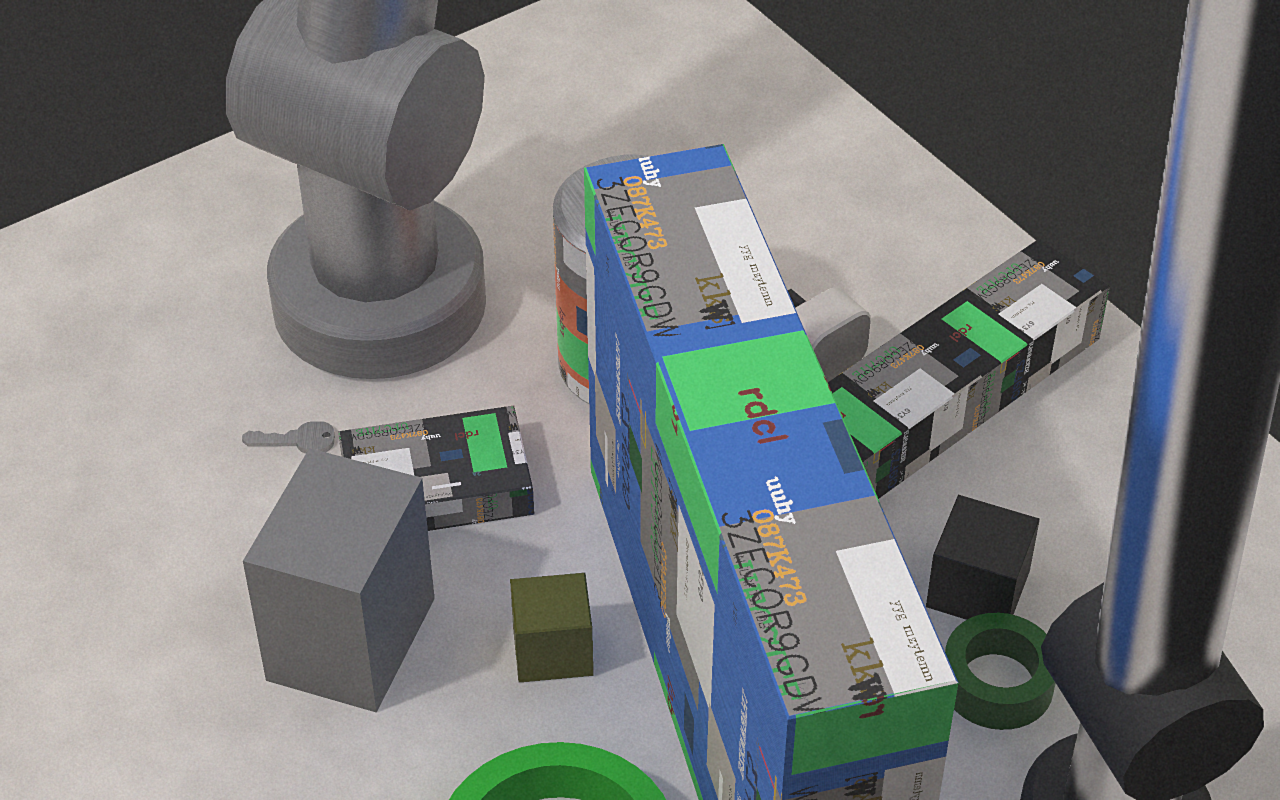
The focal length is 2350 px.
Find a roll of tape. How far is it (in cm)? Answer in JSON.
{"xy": [991, 698], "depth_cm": 101.0}
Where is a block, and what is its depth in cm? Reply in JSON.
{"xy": [552, 627], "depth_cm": 101.4}
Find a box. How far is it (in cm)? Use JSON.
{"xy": [747, 506], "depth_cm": 85.4}
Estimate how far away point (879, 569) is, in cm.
83.4
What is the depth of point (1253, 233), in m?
0.69
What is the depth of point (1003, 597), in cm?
104.2
